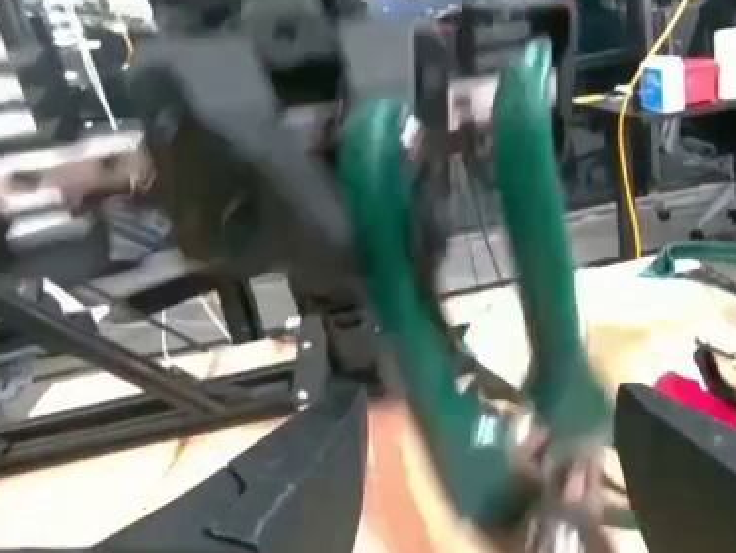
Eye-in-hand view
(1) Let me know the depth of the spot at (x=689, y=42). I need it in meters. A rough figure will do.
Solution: 2.27 meters.
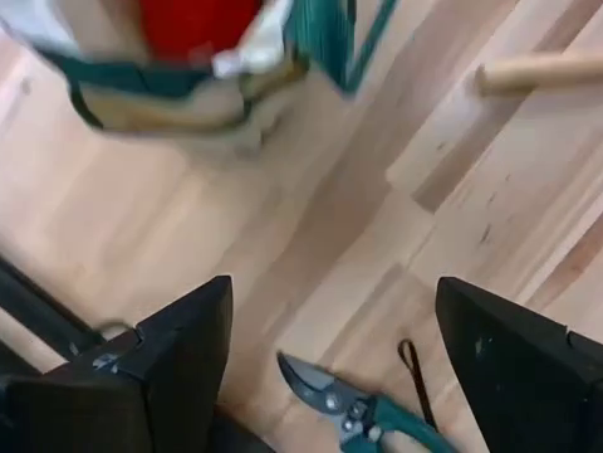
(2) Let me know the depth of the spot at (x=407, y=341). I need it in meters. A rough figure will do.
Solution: 0.28 meters.
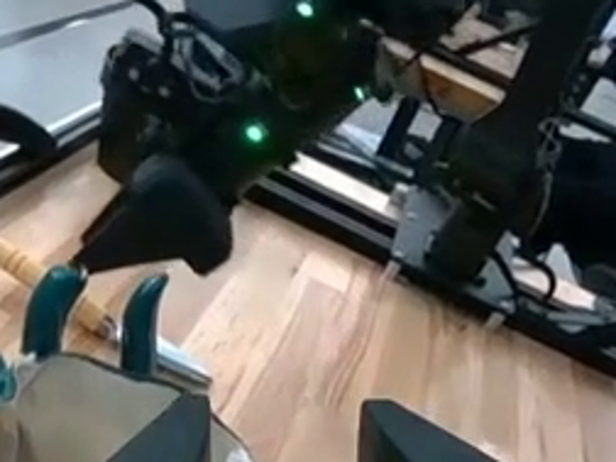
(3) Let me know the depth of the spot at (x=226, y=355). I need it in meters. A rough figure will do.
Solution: 0.56 meters.
